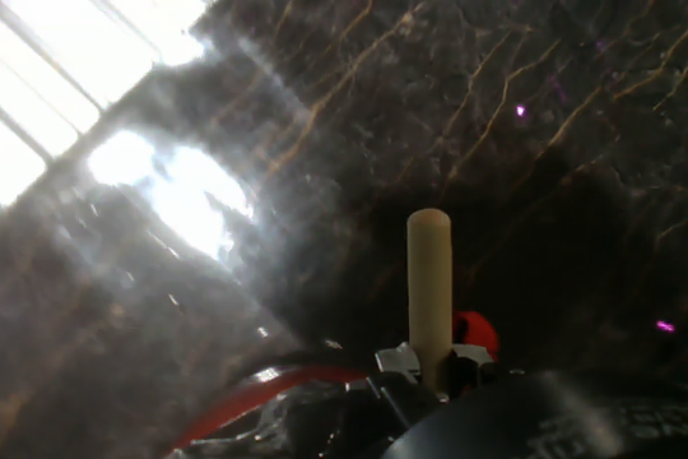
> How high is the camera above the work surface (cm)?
~36.5 centimetres
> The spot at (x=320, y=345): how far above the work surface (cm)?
~0.0 centimetres
